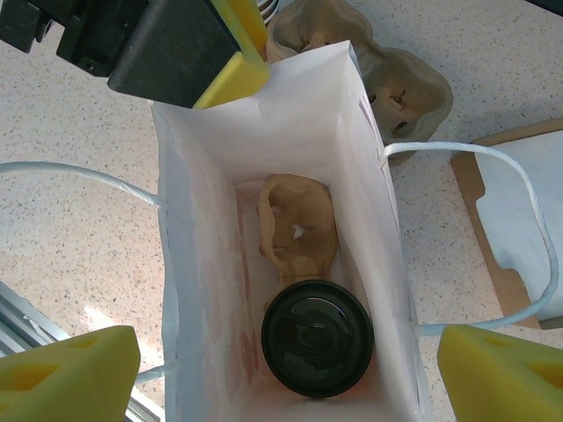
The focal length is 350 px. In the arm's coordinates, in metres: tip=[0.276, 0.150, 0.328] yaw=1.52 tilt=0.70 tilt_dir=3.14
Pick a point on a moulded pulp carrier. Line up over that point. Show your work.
Moulded pulp carrier: pixel (297, 229)
Spot straight below the gripper: (296, 314)
Gap right in the image: about 0.001 m
Gap up in the image: about 0.093 m
Image right, in the arm's axes = (cos(yaw), sin(yaw)) = (cos(1.52), sin(1.52)) = (0.051, 0.999)
Image up, in the arm's axes = (-sin(yaw), cos(yaw)) = (-0.999, 0.051)
Move = gap right * image right + gap up * image up = 0.001 * (0.051, 0.999) + 0.093 * (-0.999, 0.051) = (-0.093, 0.006) m
New position = tip + move = (0.276, 0.150) + (-0.093, 0.006) = (0.183, 0.156) m
Length of the move = sqrt((-0.093)^2 + 0.006^2) = 0.093 m
Lined up before moving (within 0.02 m)? 0.093 >= 0.02, so no
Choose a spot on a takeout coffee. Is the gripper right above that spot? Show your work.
Takeout coffee: pixel (317, 338)
Spot straight below the gripper: (296, 314)
Gap right in the image: about 0.016 m
Gap up in the image: about -0.018 m
Image right, in the arm's axes = (cos(yaw), sin(yaw)) = (cos(1.52), sin(1.52)) = (0.051, 0.999)
Image up, in the arm's axes = (-sin(yaw), cos(yaw)) = (-0.999, 0.051)
Move = gap right * image right + gap up * image up = 0.016 * (0.051, 0.999) + (-0.018) * (-0.999, 0.051) = (0.019, 0.015) m
New position = tip + move = (0.276, 0.150) + (0.019, 0.015) = (0.295, 0.165) m
Length of the move = sqrt(0.019^2 + 0.015^2) = 0.024 m
Lined up (within 0.02 m)? 0.024 >= 0.02, so no
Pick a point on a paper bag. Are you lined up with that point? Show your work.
Paper bag: pixel (290, 123)
Spot straight below the gripper: (296, 314)
Gap right in the image: about -0.002 m
Gap up in the image: about 0.129 m
Image right, in the arm's axes = (cos(yaw), sin(yaw)) = (cos(1.52), sin(1.52)) = (0.051, 0.999)
Image up, in the arm's axes = (-sin(yaw), cos(yaw)) = (-0.999, 0.051)
Move = gap right * image right + gap up * image up = -0.002 * (0.051, 0.999) + 0.129 * (-0.999, 0.051) = (-0.129, 0.005) m
New position = tip + move = (0.276, 0.150) + (-0.129, 0.005) = (0.147, 0.155) m
Length of the move = sqrt((-0.129)^2 + 0.005^2) = 0.129 m
Lined up (within 0.02 m)? 0.129 >= 0.02, so no
